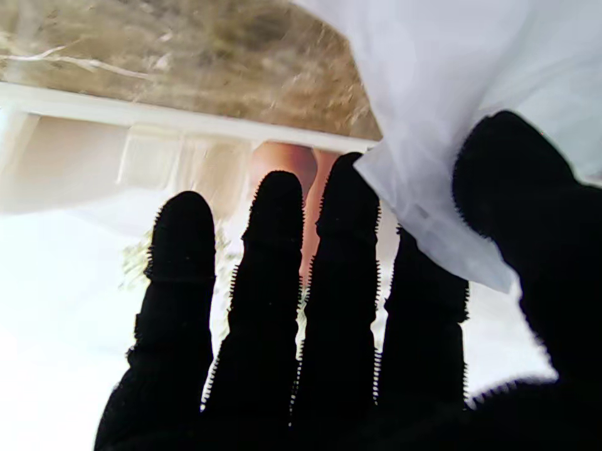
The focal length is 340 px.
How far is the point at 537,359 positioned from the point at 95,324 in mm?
514

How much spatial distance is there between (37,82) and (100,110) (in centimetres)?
6.5

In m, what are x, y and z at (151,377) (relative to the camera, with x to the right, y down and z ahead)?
(-0.037, 0.038, 0.089)

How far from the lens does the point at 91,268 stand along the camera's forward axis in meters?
0.440

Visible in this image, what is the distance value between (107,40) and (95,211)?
26.2 centimetres

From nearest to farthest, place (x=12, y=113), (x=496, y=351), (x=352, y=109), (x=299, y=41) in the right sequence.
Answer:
(x=299, y=41)
(x=352, y=109)
(x=496, y=351)
(x=12, y=113)

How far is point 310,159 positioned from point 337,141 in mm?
54

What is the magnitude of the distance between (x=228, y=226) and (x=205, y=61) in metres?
0.204

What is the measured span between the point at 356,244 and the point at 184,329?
54 mm

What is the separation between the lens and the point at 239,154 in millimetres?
419

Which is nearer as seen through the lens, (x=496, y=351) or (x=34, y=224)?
(x=496, y=351)

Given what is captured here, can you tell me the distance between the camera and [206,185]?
42.5 centimetres

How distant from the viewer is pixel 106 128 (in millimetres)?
468

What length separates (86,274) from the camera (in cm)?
44.1

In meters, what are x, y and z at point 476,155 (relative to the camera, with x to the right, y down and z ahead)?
(0.041, -0.016, 0.076)

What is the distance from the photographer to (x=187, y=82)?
0.292m

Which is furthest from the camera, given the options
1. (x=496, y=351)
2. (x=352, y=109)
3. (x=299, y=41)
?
(x=496, y=351)

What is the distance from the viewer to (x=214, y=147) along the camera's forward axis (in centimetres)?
42.7

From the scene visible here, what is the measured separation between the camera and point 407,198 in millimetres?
95

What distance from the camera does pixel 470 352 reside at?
0.373 m

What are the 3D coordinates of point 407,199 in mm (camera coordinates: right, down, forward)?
(31, -7, 95)

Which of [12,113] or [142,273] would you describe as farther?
[12,113]
